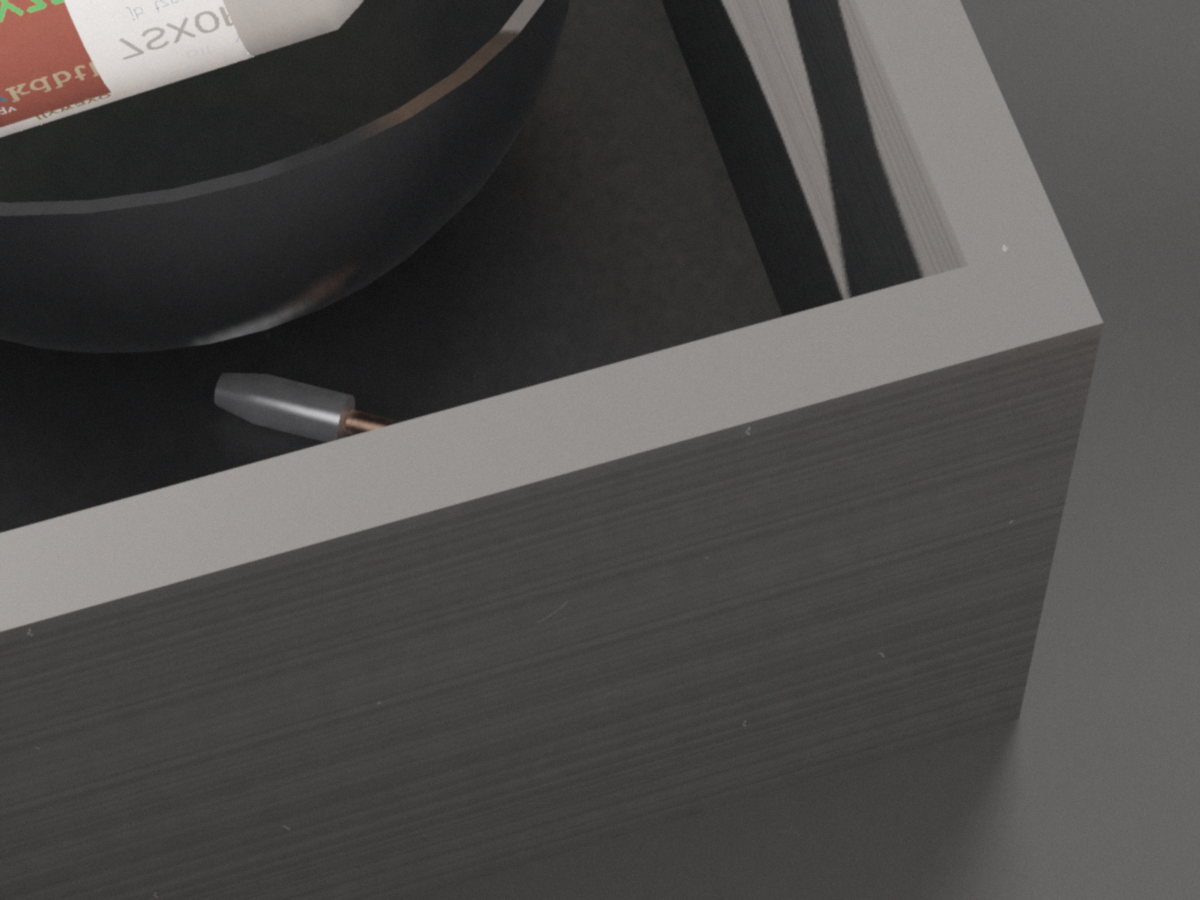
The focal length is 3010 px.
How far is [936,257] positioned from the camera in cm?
38.4

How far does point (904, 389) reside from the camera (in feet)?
1.194

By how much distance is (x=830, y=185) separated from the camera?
0.436 meters

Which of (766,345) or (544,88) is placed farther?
(544,88)

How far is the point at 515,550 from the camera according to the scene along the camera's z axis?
0.370 m

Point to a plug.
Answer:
(294, 407)

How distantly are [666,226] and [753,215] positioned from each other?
0.017 metres

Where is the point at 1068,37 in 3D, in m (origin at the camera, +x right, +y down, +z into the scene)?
(0.083, -0.073, 0.531)

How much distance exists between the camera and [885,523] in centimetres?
39.5

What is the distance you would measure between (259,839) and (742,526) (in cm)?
8.9

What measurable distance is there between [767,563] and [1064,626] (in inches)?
3.86

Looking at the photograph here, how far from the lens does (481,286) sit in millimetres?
508

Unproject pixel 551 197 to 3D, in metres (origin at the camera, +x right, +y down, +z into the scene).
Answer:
(-0.008, -0.043, 0.516)

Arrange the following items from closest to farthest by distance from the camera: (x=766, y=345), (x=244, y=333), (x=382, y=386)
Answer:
(x=766, y=345) < (x=244, y=333) < (x=382, y=386)

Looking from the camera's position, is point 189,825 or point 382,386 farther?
point 382,386

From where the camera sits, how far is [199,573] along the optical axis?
35.3 cm

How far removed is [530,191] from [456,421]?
0.161m

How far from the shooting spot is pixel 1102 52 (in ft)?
1.737
